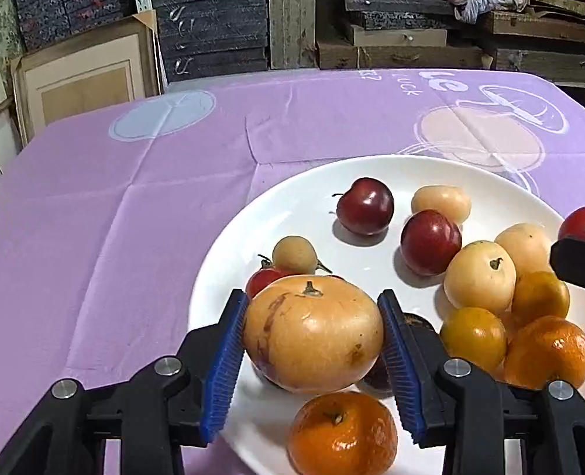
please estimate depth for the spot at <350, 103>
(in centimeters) I'd say 44.4 cm.
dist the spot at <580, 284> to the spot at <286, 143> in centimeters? About 32.2 cm apart.
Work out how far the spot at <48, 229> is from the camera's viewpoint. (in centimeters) I'd estimate 31.0 cm.
